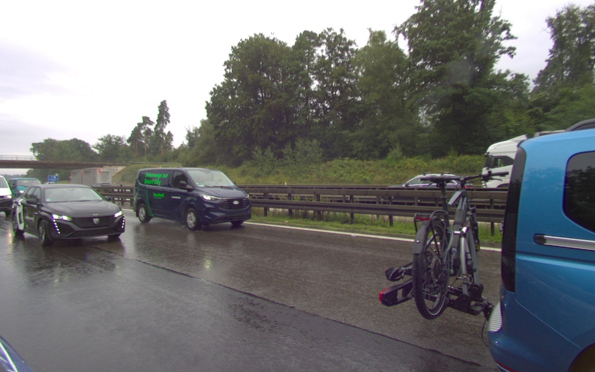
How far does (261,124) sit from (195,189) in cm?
4709

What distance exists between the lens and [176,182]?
11.2 metres

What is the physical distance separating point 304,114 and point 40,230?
164 ft

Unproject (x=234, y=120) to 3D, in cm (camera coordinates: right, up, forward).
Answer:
(-1126, 1141, 6190)

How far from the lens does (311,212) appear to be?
13.5 meters

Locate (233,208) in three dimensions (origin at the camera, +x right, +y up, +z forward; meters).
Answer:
(-2.11, -0.73, 11.42)

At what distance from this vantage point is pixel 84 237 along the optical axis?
812cm

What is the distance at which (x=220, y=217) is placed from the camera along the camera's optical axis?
10965 mm

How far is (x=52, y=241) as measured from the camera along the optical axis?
330 inches

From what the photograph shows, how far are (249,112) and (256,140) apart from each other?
16.4ft

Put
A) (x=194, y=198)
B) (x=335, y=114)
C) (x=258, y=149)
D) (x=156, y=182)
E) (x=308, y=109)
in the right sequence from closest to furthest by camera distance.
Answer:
(x=194, y=198) < (x=156, y=182) < (x=335, y=114) < (x=308, y=109) < (x=258, y=149)

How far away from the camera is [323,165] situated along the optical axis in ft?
158

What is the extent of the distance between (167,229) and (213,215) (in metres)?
1.64

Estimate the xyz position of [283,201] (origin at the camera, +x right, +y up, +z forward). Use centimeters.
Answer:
(-51, -55, 1280)

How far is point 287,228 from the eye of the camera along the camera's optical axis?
11105 mm

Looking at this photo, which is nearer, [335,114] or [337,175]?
[337,175]

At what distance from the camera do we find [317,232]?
10163 millimetres

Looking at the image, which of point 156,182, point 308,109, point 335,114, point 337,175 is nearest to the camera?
point 156,182

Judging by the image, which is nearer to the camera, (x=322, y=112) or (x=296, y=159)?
(x=296, y=159)

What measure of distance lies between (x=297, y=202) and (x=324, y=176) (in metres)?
30.6

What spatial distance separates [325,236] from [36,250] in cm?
804

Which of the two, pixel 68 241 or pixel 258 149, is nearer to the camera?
pixel 68 241

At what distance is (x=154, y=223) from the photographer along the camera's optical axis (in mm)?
11957
